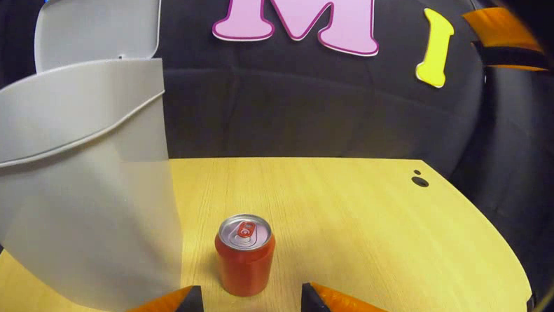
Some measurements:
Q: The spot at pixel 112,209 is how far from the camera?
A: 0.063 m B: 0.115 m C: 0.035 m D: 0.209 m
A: B
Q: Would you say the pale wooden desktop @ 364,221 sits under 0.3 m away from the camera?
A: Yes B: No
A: B
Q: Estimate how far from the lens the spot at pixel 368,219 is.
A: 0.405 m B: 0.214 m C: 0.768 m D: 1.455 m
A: A
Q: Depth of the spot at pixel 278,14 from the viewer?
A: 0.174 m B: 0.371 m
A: B
